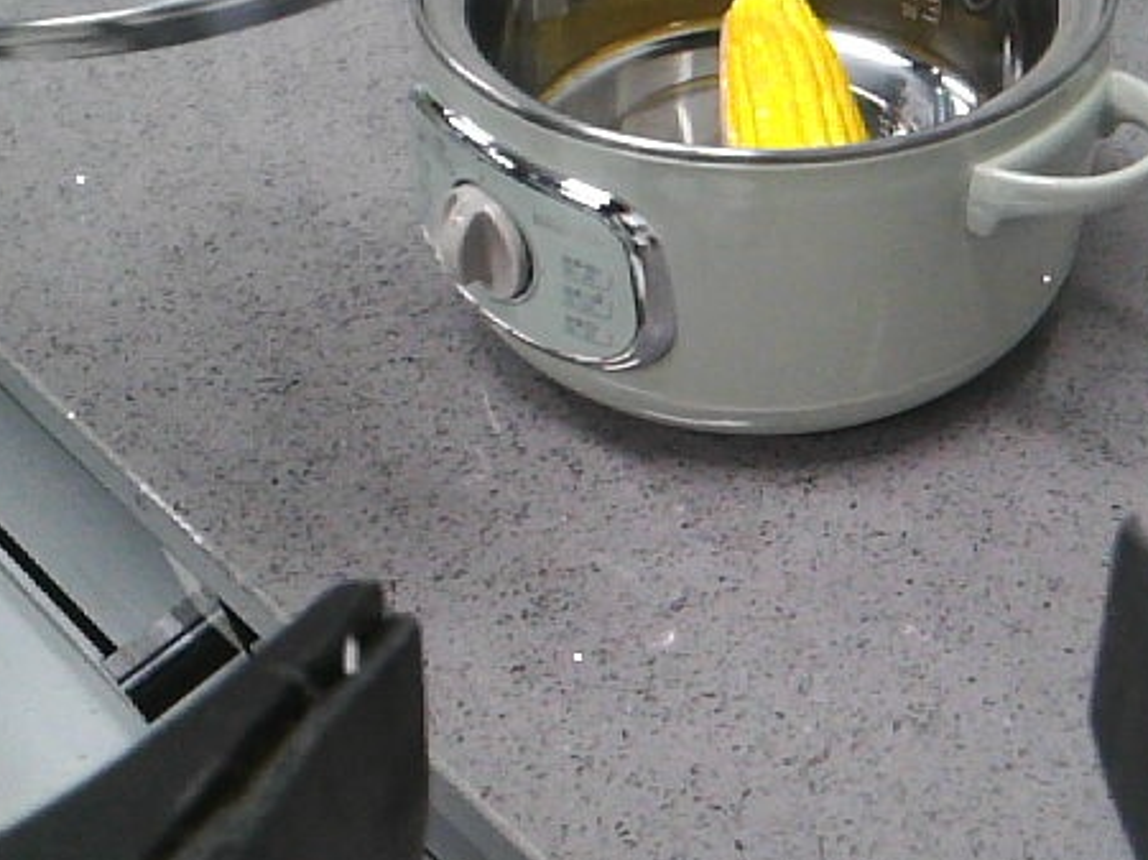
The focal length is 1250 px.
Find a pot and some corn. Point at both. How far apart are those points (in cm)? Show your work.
Pot: at (692, 281), depth ≈ 37.1 cm
Corn: at (781, 80), depth ≈ 45.1 cm
Offset across the image ≈ 8.0 cm
Depth offset = 45.1 − 37.1 = 8.0 cm
Distance = √(offset across the image² + depth offset²) = √(8.0² + 8.0²) = 11.3 cm
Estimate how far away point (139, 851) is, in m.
0.072
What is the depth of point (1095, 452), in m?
0.443
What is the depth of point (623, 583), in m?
0.405
